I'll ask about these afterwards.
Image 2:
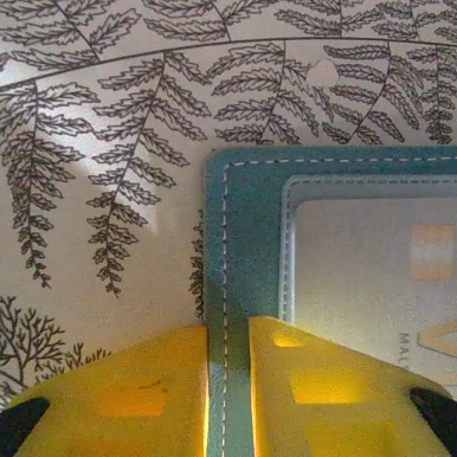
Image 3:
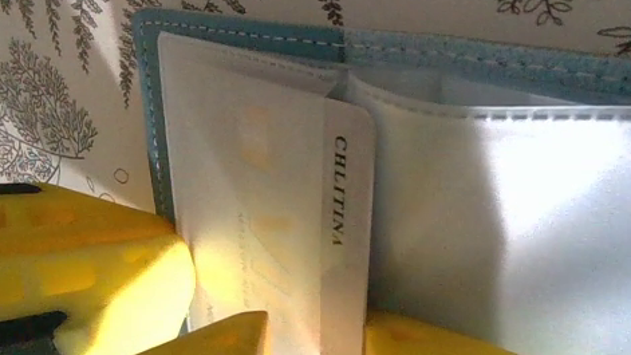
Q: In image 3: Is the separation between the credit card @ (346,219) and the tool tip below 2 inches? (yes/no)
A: Yes.
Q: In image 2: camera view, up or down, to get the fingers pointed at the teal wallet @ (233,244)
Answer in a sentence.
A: Shift up, then it points at the teal wallet @ (233,244).
